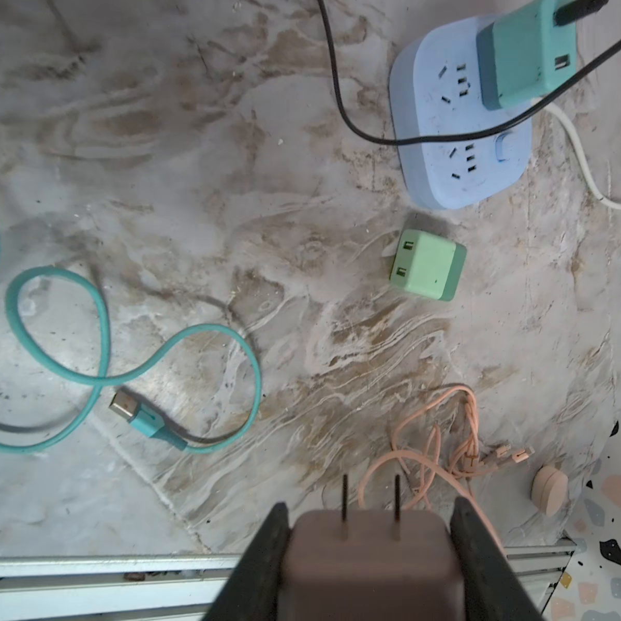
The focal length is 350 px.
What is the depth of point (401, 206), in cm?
24.9
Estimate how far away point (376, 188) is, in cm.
23.7
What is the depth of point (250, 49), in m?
0.182
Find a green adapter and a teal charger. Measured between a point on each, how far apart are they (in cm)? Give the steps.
Green adapter: at (429, 262), depth ≈ 24.2 cm
Teal charger: at (526, 48), depth ≈ 18.4 cm
Difference across the image ≈ 10.5 cm
Depth difference = 24.2 - 18.4 = 5.8 cm
Total distance = sqrt(difference across the image^2 + depth difference^2) = sqrt(10.5^2 + 5.8^2) = 12.0 cm
